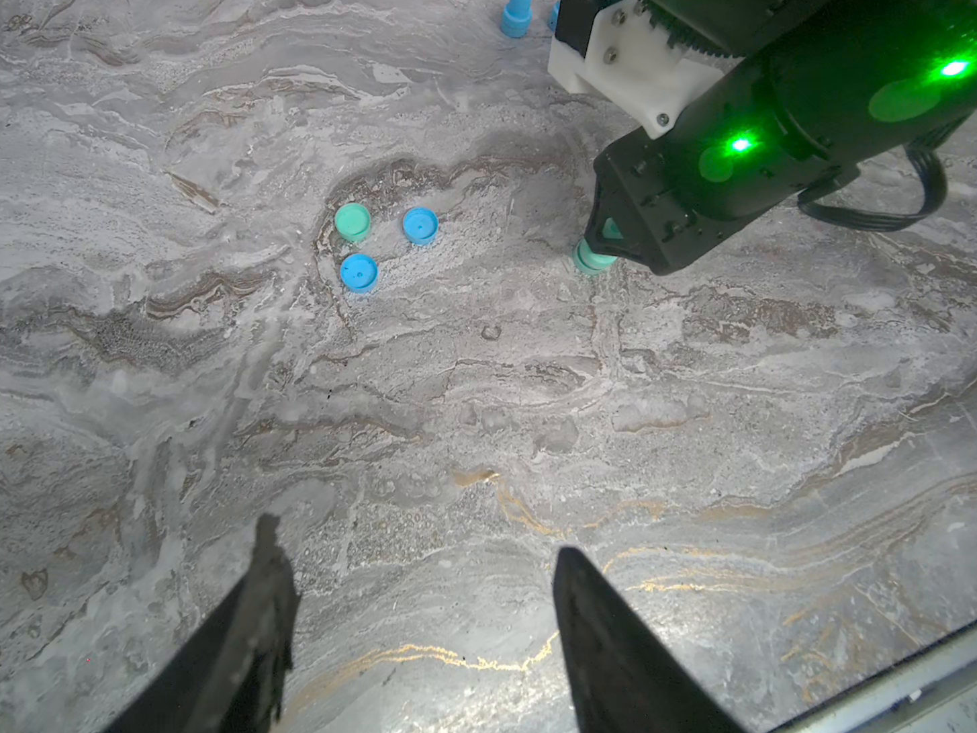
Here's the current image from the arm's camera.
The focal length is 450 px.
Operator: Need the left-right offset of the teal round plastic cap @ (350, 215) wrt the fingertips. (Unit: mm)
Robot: 55mm left
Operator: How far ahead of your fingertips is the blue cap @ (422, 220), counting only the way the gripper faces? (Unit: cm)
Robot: 27.3cm
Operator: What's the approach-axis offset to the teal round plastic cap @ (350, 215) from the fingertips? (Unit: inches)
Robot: 10.8in
